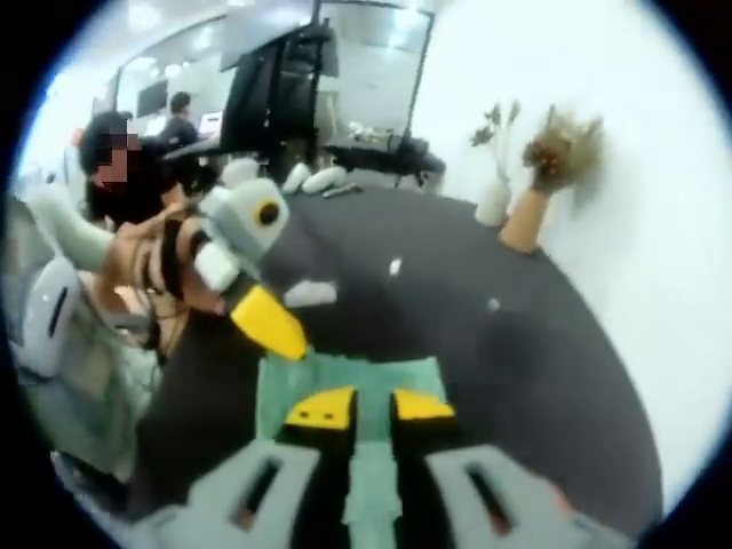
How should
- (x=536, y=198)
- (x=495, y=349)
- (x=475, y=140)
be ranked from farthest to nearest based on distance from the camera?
(x=475, y=140) → (x=536, y=198) → (x=495, y=349)

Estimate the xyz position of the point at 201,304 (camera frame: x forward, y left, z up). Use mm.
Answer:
(182, 163, -27)

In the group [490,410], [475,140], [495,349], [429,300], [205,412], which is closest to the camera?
[205,412]

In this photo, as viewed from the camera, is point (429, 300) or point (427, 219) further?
point (427, 219)

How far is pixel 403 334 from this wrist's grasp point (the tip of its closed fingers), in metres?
0.123

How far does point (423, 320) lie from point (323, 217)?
0.906 feet

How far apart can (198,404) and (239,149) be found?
2.005 ft

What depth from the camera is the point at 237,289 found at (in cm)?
12.9

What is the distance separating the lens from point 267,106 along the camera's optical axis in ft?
1.679

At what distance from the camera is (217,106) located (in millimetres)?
1635

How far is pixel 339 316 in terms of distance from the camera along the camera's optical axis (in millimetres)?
256

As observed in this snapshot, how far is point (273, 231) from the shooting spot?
0.690ft

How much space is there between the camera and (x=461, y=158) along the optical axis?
1.025 meters

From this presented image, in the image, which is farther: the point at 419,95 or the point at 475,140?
the point at 419,95

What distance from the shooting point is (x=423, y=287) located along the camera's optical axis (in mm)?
316

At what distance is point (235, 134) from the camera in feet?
1.490

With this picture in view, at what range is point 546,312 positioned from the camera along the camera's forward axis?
1.030ft

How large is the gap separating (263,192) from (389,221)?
304 millimetres

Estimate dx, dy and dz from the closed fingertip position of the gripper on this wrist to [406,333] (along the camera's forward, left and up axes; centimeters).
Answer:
(12.4, -2.2, -0.6)

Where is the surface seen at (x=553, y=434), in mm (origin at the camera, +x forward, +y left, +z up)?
(157, -184, -164)

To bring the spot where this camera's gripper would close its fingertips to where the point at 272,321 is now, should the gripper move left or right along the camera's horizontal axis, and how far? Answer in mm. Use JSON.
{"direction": "left", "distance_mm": 68}

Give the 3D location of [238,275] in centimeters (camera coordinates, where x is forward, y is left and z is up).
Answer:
(13.6, 8.8, 0.1)

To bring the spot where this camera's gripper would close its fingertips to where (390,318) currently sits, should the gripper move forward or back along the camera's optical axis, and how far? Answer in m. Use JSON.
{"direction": "forward", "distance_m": 0.137}

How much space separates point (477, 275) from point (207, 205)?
1.220 feet

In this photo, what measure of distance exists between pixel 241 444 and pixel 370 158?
1.307m

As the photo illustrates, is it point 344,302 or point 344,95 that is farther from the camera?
point 344,95

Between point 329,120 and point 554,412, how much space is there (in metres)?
2.666
